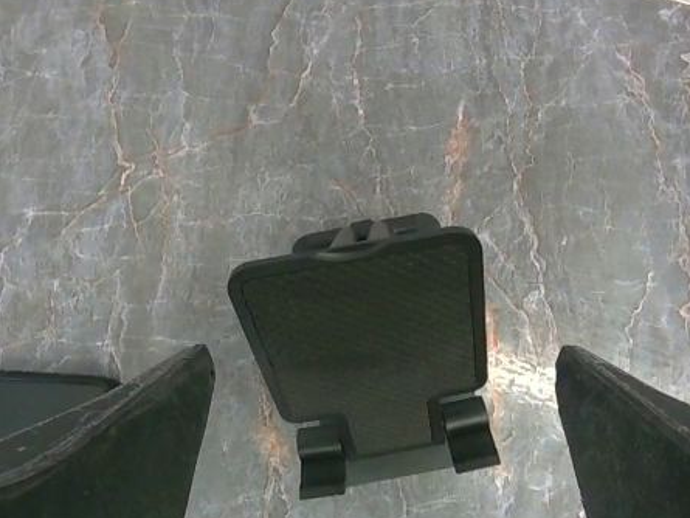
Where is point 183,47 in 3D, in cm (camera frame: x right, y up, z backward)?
(-8.2, 10.8, -31.9)

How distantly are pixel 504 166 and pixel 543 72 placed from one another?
0.173 ft

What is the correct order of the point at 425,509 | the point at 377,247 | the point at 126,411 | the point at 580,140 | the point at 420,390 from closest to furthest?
the point at 126,411
the point at 377,247
the point at 420,390
the point at 425,509
the point at 580,140

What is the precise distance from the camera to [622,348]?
0.871 feet

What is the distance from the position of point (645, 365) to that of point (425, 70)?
0.175 m

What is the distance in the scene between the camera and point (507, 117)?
29.2 cm

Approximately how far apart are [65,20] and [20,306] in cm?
15.0

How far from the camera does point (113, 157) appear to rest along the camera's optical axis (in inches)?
12.26

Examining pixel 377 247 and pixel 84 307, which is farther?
pixel 84 307

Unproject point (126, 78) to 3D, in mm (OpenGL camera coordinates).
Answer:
(-111, 92, -319)

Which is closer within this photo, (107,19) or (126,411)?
(126,411)

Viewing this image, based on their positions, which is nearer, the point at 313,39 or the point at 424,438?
the point at 424,438

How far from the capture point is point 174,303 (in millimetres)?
294

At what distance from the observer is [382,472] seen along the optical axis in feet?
0.750

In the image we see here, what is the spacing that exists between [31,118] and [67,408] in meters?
0.149

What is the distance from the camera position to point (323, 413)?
0.652 feet

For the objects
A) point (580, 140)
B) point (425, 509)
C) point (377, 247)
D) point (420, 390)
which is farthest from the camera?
point (580, 140)

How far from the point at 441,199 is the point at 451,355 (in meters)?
0.122

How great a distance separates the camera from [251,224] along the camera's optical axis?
0.297 metres

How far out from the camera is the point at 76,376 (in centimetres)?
28.2

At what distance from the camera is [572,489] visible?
0.257 meters

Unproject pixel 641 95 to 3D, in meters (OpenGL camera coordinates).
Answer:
(0.144, 0.080, -0.286)

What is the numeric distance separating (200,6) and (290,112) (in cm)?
7.6
